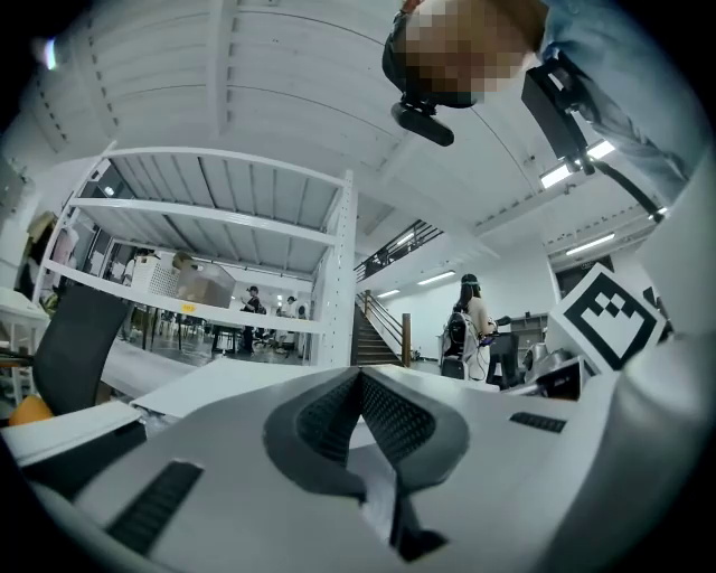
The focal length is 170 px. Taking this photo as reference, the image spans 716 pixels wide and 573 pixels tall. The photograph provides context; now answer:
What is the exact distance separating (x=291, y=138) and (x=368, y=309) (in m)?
4.579

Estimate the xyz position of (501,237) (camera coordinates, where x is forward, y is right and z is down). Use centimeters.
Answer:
(270.7, 285.4, -99.5)

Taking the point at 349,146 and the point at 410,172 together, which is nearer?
the point at 349,146

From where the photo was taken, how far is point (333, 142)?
1.507m

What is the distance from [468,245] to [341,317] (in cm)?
290.8

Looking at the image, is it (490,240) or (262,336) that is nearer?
(490,240)

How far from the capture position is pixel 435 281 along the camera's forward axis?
14.885 feet

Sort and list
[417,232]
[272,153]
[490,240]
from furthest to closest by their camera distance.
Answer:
[417,232] → [490,240] → [272,153]

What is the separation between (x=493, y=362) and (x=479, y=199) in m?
2.271

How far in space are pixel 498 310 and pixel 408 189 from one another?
10.121ft

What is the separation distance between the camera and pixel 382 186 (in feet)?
6.047

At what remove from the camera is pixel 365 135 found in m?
1.423

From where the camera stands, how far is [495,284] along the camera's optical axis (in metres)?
3.151

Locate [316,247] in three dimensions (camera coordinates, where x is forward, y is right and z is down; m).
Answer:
(0.899, -0.232, -0.219)

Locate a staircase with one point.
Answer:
[380, 330]

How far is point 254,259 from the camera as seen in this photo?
106.3cm

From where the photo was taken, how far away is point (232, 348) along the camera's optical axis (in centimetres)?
307.2

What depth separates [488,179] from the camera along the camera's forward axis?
1677 millimetres
